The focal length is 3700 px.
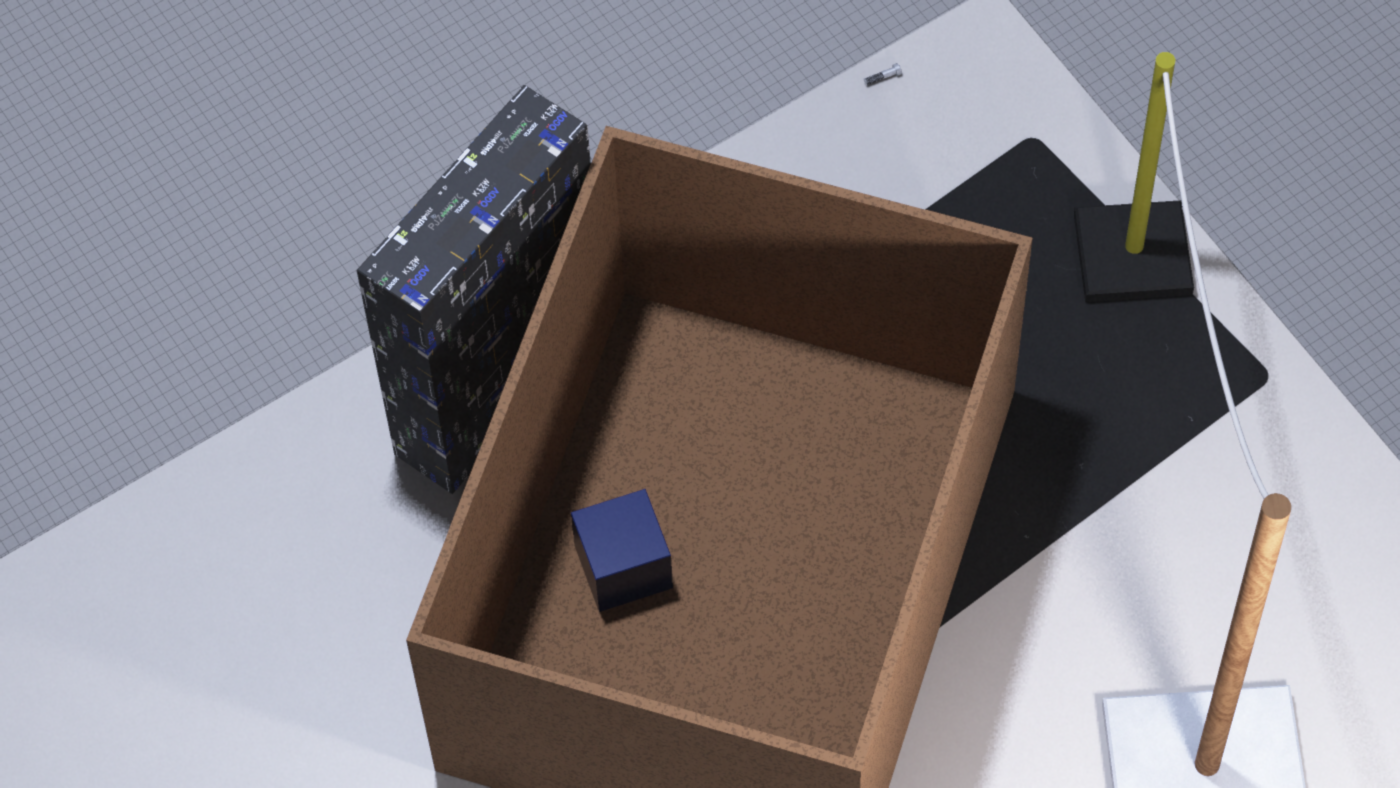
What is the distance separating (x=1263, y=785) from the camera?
8.215 feet

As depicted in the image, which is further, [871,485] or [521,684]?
[871,485]

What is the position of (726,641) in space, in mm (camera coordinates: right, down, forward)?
(18, 172, 2574)

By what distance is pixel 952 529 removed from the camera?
8.103 feet

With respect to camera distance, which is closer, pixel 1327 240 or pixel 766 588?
pixel 766 588

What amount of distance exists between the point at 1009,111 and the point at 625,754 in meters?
0.65

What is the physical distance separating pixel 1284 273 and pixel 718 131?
22.73 inches

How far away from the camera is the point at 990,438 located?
257.2 centimetres

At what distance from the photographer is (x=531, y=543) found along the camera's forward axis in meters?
2.61

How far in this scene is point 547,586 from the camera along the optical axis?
8.519 feet

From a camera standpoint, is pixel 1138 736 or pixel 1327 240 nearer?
pixel 1138 736

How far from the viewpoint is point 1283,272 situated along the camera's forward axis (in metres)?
3.61

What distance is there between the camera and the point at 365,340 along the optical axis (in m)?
3.60

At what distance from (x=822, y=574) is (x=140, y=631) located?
0.48m

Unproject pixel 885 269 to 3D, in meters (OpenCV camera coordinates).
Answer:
(0.128, -0.086, 2.554)

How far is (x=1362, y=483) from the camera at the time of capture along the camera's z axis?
2626 mm

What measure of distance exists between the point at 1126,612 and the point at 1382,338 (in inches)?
42.46
